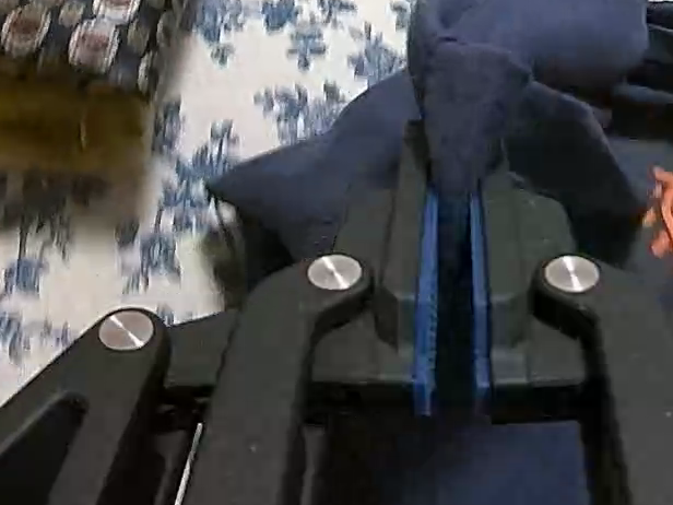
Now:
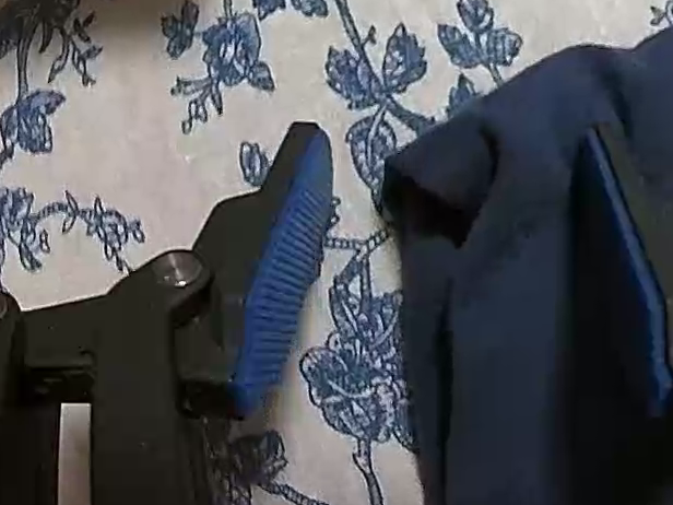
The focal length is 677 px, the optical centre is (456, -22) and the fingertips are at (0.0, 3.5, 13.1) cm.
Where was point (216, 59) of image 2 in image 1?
[147, 256]
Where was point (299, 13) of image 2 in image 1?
[200, 237]
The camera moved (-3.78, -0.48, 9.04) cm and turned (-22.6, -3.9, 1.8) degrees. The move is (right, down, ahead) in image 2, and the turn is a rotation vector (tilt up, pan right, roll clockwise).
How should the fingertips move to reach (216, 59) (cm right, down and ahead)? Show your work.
Match in image 1: (147, 256)
Lens distortion: too large to triangulate
Depth ≈ 13.8 cm
Right of the camera ≈ -5.1 cm
Down from the camera ≈ 1.7 cm
From the fingertips = (right, down, depth) − fingertips = (-5.1, 1.7, 13.8) − (0.0, 3.5, 13.1) = (-5.1, -1.8, 0.7) cm
Between the fingers? no
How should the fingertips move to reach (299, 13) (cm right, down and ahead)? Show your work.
Match in image 1: (200, 237)
Lens distortion: too large to triangulate
Depth ≈ 14.5 cm
Right of the camera = (x − centre x) × depth ÷ focal length = (299 − 456) × 14.5 ÷ 677 = -3.4 cm
Down from the camera = (y − centre y) × depth ÷ focal length = (13 − (-22)) × 14.5 ÷ 677 = 0.7 cm
From the fingertips = (right, down, depth) − fingertips = (-3.4, 0.7, 14.5) − (0.0, 3.5, 13.1) = (-3.4, -2.8, 1.4) cm
Between the fingers? no
